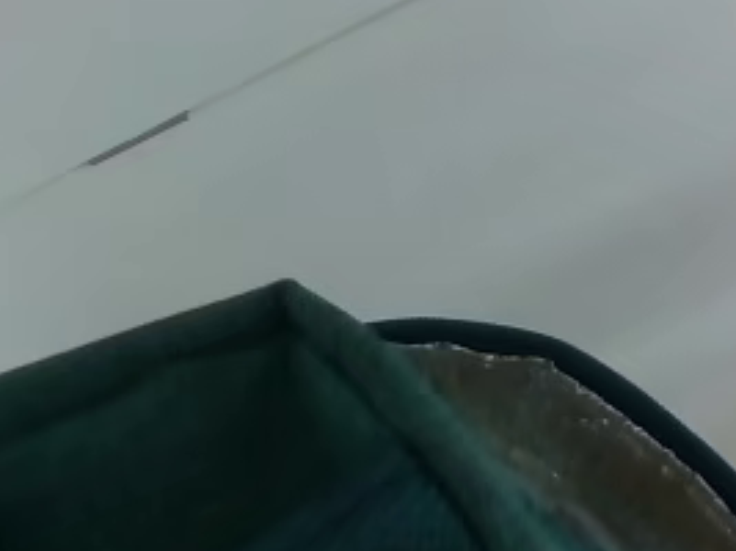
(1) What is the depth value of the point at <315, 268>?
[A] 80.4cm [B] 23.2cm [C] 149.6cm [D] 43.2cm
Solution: [A] 80.4cm
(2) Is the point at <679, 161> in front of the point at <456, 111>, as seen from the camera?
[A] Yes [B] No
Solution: [B] No
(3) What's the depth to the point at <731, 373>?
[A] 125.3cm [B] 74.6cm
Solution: [A] 125.3cm
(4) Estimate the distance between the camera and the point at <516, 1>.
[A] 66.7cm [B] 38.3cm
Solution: [A] 66.7cm
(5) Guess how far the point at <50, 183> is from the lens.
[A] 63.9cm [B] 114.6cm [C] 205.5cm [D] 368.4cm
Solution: [A] 63.9cm
